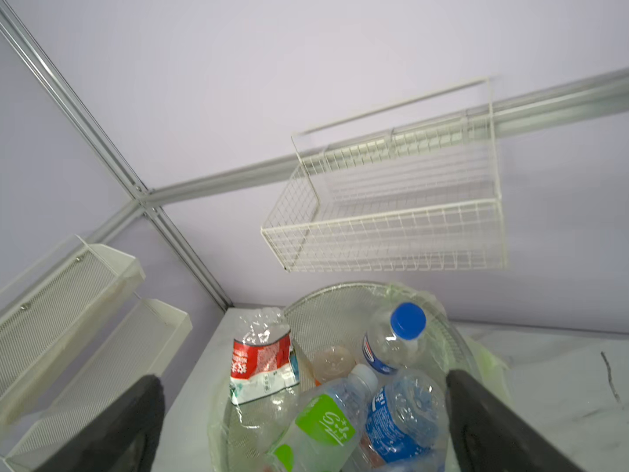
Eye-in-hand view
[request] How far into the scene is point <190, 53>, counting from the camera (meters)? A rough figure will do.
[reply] 0.44
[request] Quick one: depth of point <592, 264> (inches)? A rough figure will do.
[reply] 18
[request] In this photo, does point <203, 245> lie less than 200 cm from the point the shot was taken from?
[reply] Yes
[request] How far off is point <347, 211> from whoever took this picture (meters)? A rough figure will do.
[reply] 0.54
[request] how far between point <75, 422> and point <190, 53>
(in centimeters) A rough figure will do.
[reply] 67
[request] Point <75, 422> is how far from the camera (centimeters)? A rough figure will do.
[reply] 56
